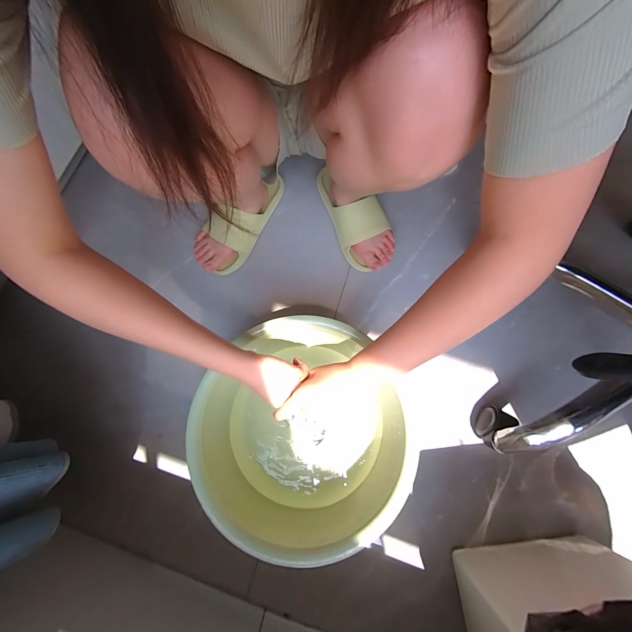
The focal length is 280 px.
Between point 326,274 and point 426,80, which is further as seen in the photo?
point 326,274

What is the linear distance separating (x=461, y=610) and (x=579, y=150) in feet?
1.986

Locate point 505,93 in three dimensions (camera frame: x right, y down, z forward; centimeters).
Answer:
(12.0, -14.0, 17.6)

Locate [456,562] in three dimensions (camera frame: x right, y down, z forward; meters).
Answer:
(0.214, 0.377, 0.428)

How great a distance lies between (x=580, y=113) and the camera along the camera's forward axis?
156mm

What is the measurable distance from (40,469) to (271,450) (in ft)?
0.909

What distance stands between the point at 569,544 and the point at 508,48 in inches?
24.42

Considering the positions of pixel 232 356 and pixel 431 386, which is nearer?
pixel 232 356

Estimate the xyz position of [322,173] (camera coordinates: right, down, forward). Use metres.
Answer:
(0.014, -0.304, 0.599)

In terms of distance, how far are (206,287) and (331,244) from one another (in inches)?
10.59

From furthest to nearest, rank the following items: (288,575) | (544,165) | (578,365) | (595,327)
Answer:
(595,327) > (288,575) > (578,365) > (544,165)

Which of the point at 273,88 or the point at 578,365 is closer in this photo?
the point at 578,365

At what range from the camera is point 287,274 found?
576 mm

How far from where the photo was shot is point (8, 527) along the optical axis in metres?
0.280

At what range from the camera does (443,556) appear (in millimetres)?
442

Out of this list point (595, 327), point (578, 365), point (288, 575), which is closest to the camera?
point (578, 365)

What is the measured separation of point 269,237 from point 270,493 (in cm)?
47.2

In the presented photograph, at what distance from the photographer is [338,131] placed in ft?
0.845

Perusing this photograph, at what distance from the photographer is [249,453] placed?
0.463 m

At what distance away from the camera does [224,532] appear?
13.49 inches

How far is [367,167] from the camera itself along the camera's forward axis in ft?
0.861

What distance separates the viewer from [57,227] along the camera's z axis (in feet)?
0.751

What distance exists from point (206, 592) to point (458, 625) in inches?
15.06
